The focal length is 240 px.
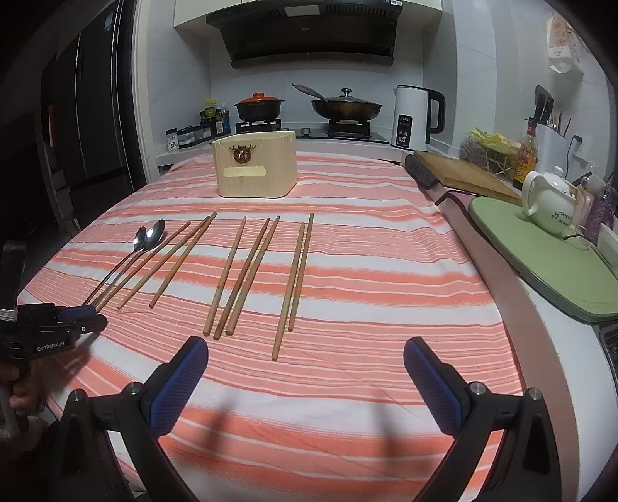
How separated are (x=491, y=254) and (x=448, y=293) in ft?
0.239

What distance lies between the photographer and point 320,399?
154 millimetres

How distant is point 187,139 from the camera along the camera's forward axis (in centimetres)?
90.8

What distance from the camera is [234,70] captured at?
1013 millimetres

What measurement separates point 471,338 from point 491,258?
0.103 meters

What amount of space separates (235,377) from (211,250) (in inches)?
7.75

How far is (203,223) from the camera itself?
0.382 meters

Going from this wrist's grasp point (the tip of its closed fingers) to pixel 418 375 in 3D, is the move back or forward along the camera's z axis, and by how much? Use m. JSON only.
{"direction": "back", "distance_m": 0.037}

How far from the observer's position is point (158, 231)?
0.339 meters

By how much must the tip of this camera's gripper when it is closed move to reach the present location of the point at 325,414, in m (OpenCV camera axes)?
(0.014, 0.067, 0.015)

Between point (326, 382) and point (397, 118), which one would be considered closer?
point (326, 382)

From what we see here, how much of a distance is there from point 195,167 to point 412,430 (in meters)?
0.925

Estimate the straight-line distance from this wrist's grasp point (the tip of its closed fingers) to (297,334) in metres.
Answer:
0.082

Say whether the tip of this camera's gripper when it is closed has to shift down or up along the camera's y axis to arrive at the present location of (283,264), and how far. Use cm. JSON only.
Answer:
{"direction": "up", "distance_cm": 4.0}

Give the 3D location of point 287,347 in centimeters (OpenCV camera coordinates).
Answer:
(-1.5, 6.9, 19.5)

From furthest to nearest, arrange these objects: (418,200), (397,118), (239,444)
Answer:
(397,118) > (418,200) > (239,444)

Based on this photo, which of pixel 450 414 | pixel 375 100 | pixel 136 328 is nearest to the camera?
pixel 450 414

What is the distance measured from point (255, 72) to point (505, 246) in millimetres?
1475

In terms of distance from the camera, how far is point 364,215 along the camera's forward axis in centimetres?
38.6

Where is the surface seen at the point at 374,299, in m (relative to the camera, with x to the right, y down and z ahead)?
(0.073, 0.034, 0.238)

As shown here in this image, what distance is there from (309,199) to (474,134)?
28.81 inches

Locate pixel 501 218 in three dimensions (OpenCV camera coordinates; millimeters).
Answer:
(276, -68, 244)

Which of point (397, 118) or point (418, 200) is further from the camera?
point (397, 118)

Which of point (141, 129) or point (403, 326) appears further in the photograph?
point (141, 129)

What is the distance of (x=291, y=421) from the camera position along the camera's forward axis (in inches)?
5.47

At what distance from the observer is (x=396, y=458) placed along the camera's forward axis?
0.365ft

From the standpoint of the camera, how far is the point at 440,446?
0.111 metres
